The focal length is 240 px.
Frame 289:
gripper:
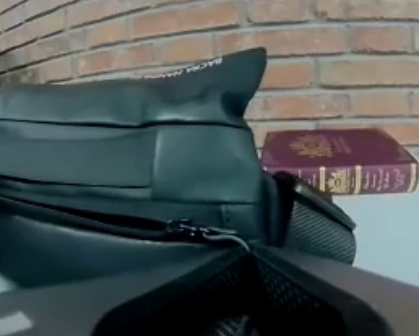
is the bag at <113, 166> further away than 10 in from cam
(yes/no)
no
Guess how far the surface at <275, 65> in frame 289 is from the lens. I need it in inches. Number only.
15.7
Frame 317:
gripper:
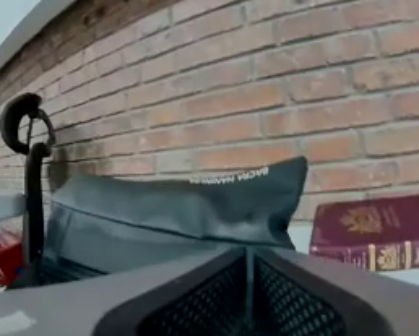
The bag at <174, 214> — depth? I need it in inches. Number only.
7.7
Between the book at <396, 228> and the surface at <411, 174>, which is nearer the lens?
book at <396, 228>
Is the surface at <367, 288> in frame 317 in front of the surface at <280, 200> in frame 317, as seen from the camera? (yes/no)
yes
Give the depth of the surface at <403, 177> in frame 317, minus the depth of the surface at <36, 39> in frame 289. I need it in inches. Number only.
-7.3
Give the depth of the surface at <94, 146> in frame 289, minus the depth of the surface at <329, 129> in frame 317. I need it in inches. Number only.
-10.2
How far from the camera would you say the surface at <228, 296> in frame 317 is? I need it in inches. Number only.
4.0
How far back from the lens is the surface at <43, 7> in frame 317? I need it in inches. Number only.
23.8
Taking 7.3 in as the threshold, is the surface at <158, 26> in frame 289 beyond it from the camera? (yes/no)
yes
